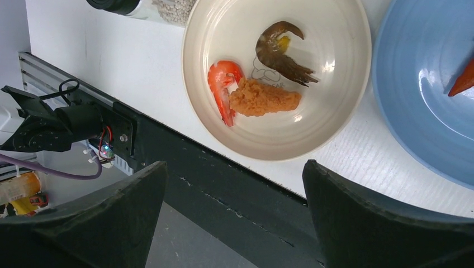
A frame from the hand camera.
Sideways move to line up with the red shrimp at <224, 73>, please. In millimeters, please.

14 mm left or so.

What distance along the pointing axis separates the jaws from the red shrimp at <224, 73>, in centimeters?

Around 14.9 cm forward.

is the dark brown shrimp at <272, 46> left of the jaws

nope

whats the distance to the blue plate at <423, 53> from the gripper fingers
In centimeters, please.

17.3 cm from the fingertips.

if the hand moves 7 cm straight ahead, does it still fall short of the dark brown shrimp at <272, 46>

yep

